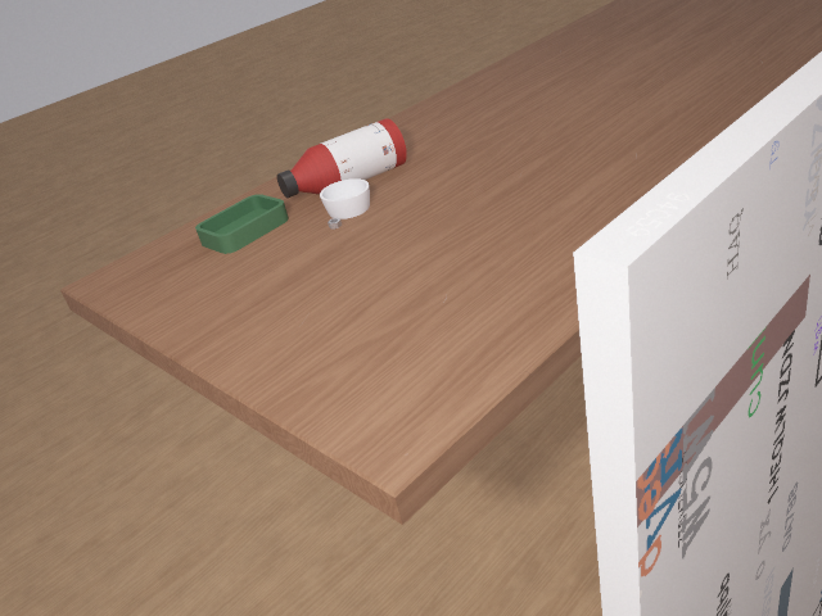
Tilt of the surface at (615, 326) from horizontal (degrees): 90 deg
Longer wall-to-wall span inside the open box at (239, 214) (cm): 8 centimeters
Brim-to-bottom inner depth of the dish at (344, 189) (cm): 2 centimeters
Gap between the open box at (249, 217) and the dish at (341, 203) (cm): 4 centimeters
